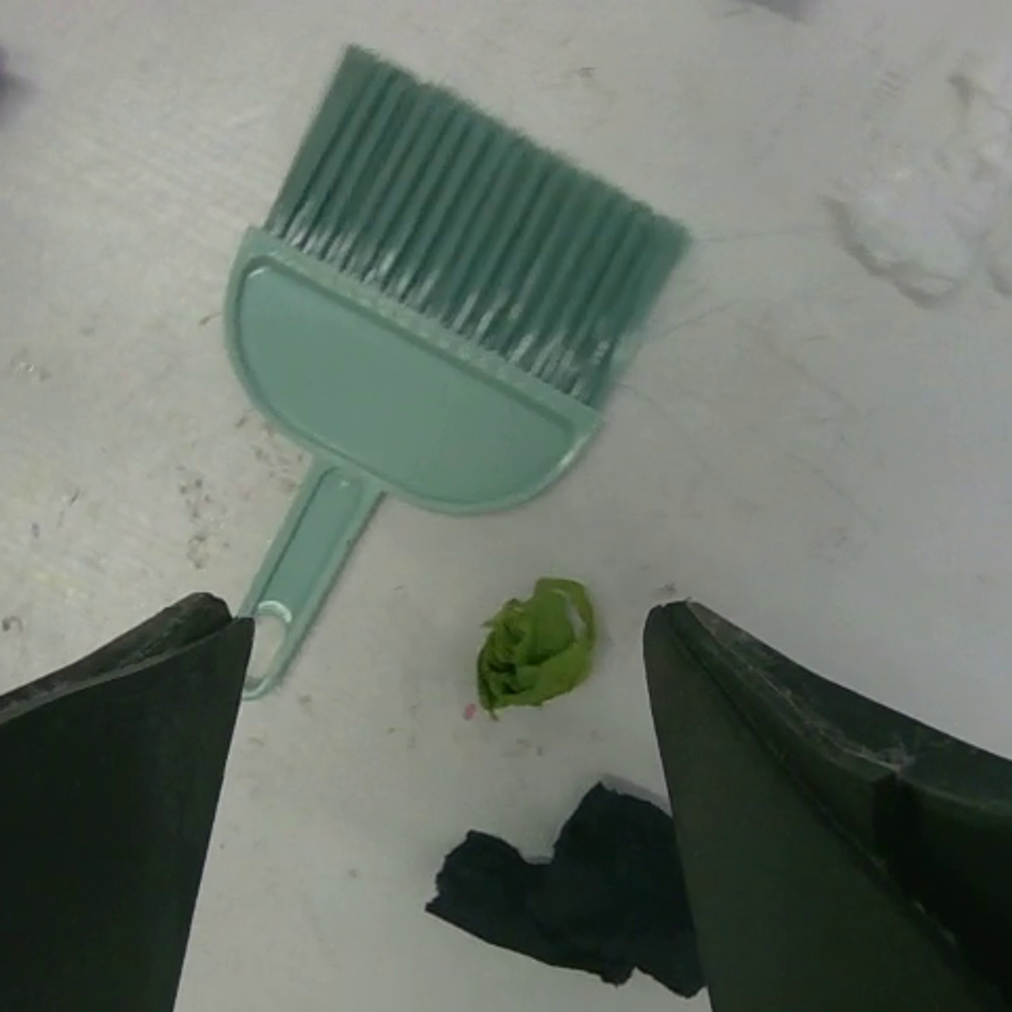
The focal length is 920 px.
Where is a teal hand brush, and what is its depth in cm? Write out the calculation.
Pixel: (450, 273)
Edges: (226, 326), (531, 497)
Apparent span = √((531 − 226)² + (497 − 326)²) = 350 px
True span ≈ 10.8 cm
Depth = focal length × true span / apparent span = 920 × 10.8 / 350 = 28.4 cm
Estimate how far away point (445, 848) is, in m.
0.300
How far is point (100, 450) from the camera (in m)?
0.285
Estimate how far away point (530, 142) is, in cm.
27.9
